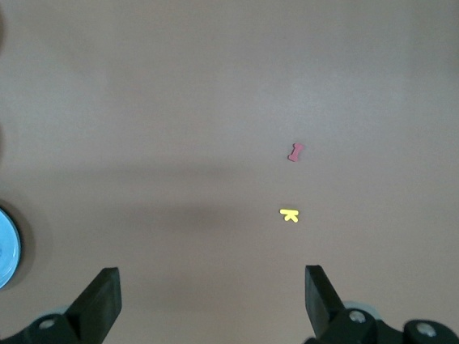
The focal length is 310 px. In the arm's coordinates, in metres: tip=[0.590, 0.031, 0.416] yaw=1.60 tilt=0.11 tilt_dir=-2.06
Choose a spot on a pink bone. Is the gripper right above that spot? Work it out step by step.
Pink bone: at (297, 152)
Going straight down, the gripper lands at: (248, 174)
Error right in the picture ≈ 0.089 m
Error up in the picture ≈ 0.039 m
Picture right, in the arm's axes = (cos(yaw), sin(yaw)) = (cos(1.60), sin(1.60)) = (-0.029, 1.000)
Picture up, in the arm's axes = (-sin(yaw), cos(yaw)) = (-1.000, -0.029)
Move = error right × picture right + error up × picture up = 0.089 × (-0.029, 1.000) + 0.039 × (-1.000, -0.029) = (-0.042, 0.088) m
Target = tip + move = (0.590, 0.031) + (-0.042, 0.088) = (0.548, 0.119) m
Length of the move = √((-0.042)² + 0.088²) = 0.098 m
Lined up (within 0.02 m)? 0.098 ≥ 0.02, so no
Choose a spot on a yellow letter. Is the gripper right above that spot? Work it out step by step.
Yellow letter: at (289, 215)
Going straight down, the gripper lands at: (248, 174)
Error right in the picture ≈ 0.075 m
Error up in the picture ≈ -0.077 m
Picture right, in the arm's axes = (cos(yaw), sin(yaw)) = (cos(1.60), sin(1.60)) = (-0.029, 1.000)
Picture up, in the arm's axes = (-sin(yaw), cos(yaw)) = (-1.000, -0.029)
Move = error right × picture right + error up × picture up = 0.075 × (-0.029, 1.000) + (-0.077) × (-1.000, -0.029) = (0.075, 0.077) m
Target = tip + move = (0.590, 0.031) + (0.075, 0.077) = (0.665, 0.108) m
Length of the move = √(0.075² + 0.077²) = 0.107 m
Lined up (within 0.02 m)? 0.107 ≥ 0.02, so no
